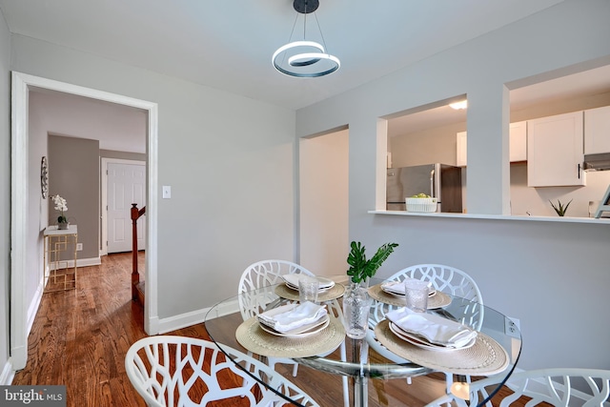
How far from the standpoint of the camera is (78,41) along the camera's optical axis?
6.59 feet

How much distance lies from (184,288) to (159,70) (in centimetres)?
198

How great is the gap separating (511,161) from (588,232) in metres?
1.94

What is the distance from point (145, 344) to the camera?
2.96ft

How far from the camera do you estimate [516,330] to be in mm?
1117

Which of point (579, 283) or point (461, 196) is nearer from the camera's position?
point (579, 283)

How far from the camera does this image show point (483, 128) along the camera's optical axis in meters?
1.91

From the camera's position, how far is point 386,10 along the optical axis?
1.67m

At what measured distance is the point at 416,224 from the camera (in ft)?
7.51

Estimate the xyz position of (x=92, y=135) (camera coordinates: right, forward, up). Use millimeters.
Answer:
(-3669, 4871, 1171)

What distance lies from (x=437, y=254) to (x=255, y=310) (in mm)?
1457

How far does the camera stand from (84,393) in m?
1.72

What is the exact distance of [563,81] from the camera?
255cm

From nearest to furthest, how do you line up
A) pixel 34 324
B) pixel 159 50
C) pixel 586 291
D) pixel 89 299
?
pixel 586 291, pixel 159 50, pixel 34 324, pixel 89 299

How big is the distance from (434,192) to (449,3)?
2014 mm

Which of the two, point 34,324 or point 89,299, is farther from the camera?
point 89,299

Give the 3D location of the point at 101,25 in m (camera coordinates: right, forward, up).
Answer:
(-1.31, 1.82, 1.15)

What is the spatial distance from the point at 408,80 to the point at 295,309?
81.7 inches

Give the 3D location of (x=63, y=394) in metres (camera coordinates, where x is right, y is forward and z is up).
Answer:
(-1.46, 1.70, -1.15)

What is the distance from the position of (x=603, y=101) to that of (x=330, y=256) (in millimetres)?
3325

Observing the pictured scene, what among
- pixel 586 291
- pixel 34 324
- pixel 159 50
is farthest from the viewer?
pixel 34 324

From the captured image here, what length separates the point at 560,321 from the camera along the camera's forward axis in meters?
1.62

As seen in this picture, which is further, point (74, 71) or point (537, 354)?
point (74, 71)
